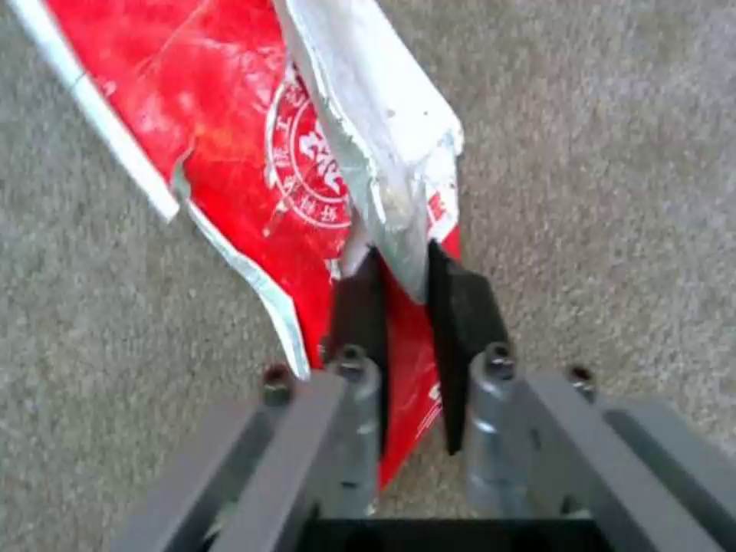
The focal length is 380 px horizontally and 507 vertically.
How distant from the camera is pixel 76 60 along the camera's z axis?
0.420 ft

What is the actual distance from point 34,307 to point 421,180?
0.452 ft

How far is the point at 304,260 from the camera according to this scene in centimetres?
13.4

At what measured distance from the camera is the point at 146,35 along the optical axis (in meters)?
0.13

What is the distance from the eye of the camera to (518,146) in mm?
145

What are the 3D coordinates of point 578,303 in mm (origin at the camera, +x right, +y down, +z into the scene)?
(82, 8, 146)

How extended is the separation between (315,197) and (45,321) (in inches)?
3.92

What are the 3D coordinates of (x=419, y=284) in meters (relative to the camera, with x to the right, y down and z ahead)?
(0.016, 0.002, 0.120)

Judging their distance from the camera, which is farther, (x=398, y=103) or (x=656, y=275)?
(x=656, y=275)

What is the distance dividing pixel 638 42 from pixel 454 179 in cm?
9.5

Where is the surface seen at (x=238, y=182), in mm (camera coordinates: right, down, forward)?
(-45, -24, 129)

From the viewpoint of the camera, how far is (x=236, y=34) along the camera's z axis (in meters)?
0.14

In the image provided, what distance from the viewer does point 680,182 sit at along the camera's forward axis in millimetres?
151

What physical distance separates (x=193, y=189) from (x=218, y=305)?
32mm

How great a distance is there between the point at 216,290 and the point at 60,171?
0.06 metres

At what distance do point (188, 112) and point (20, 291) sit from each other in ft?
0.24

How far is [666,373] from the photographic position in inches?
5.82

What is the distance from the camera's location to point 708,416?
5.84 inches

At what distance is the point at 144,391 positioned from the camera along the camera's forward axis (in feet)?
0.43
